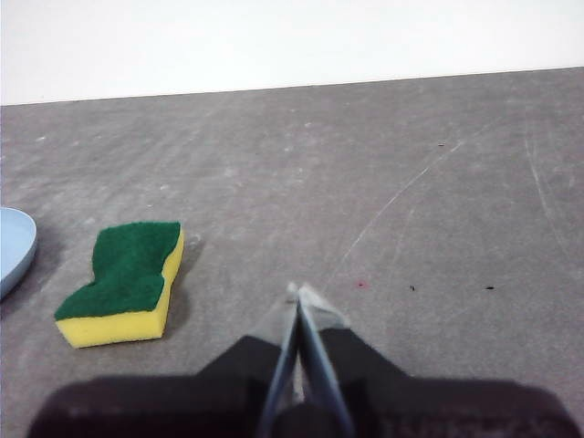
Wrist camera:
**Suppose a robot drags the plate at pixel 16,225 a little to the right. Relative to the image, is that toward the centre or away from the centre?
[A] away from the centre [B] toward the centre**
B

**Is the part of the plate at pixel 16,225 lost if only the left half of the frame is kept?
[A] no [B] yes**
A

